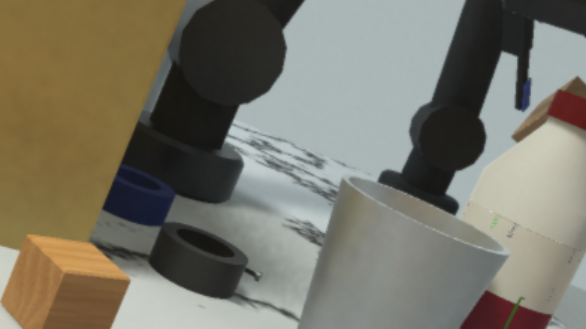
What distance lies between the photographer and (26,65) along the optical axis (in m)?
0.365

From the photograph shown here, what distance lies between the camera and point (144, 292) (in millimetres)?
407

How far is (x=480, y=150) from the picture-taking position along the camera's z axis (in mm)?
972

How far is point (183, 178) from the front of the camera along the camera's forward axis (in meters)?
0.616

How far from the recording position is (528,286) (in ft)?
1.379

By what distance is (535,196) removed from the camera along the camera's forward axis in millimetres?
416

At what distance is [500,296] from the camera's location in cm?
42.1

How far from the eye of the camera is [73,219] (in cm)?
39.5

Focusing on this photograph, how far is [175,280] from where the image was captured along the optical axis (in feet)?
1.433
